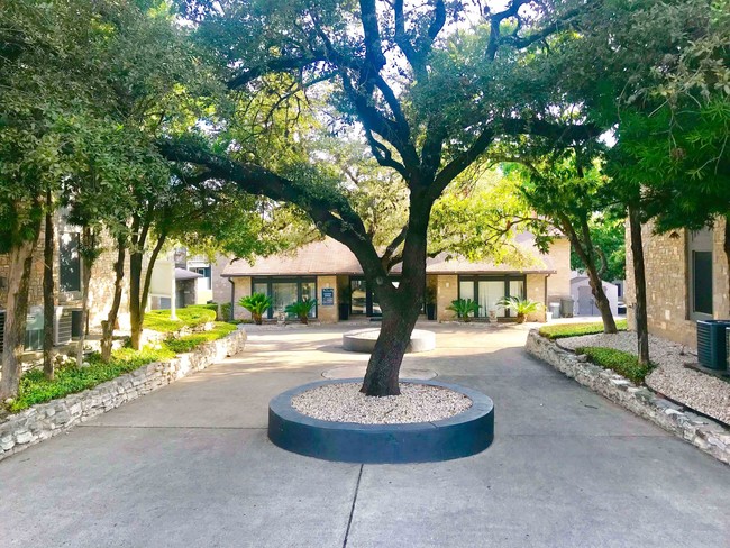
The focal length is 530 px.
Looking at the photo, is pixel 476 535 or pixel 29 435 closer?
pixel 476 535

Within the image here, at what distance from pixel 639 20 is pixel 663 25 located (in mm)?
227

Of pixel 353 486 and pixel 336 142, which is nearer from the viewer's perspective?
pixel 353 486

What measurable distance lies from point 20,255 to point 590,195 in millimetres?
9803

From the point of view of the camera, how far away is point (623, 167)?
5133 millimetres

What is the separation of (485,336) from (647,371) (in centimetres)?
977

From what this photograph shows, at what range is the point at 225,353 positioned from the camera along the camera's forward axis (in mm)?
14398

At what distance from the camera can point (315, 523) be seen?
4.37 metres

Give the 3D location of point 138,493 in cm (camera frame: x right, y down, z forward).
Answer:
(-214, 208, 503)

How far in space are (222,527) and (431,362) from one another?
29.6 feet

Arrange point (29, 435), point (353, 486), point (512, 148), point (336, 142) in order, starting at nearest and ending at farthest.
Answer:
point (353, 486)
point (29, 435)
point (512, 148)
point (336, 142)

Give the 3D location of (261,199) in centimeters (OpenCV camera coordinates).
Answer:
(-223, -160, 1140)

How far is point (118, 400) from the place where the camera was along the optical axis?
8641mm

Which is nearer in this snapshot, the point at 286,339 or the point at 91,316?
the point at 91,316

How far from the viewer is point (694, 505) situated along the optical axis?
184 inches

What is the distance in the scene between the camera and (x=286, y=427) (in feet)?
20.4

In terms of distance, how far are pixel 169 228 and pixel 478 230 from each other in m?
8.61

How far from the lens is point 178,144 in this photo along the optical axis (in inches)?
278

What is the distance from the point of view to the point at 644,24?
5.00 m

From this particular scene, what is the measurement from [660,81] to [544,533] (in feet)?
13.5

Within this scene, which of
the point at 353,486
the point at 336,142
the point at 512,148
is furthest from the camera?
the point at 336,142

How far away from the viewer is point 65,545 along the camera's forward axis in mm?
4074

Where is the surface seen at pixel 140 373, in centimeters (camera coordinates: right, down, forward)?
(-404, 179, 960)
